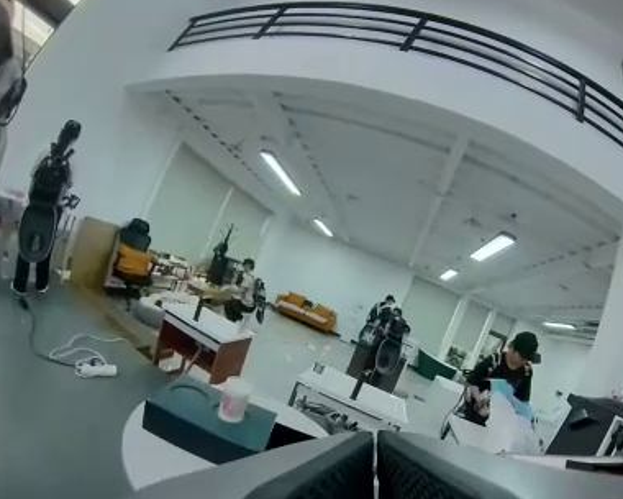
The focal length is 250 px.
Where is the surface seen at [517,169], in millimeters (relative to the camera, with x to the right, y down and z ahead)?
(1852, -876, 1871)

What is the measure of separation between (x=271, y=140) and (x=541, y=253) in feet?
14.655

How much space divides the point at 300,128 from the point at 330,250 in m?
2.757

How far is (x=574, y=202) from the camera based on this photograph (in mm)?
1632

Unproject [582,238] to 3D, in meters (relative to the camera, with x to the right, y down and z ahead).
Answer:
(3.119, -0.353, 1.909)

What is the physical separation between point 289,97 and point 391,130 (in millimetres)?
1165

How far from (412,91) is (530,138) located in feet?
2.881

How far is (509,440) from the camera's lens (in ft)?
0.383

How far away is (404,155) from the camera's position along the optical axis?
109.14 inches

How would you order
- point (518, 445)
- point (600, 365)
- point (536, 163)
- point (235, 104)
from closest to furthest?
point (518, 445) → point (600, 365) → point (536, 163) → point (235, 104)

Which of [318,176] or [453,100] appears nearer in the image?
[453,100]

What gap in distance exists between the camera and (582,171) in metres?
1.110

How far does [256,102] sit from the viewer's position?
2754 millimetres

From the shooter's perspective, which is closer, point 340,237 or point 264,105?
point 264,105

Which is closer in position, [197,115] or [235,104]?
[235,104]

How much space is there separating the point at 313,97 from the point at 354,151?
915 mm

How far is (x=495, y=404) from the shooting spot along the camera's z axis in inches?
5.90

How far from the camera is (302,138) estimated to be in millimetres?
3545

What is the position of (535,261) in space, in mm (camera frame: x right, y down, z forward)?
(3631, 2, 3093)

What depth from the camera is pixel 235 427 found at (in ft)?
1.403

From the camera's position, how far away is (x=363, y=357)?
3477mm

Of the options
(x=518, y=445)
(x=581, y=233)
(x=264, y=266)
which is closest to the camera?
(x=518, y=445)

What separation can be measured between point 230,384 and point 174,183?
4.980 meters
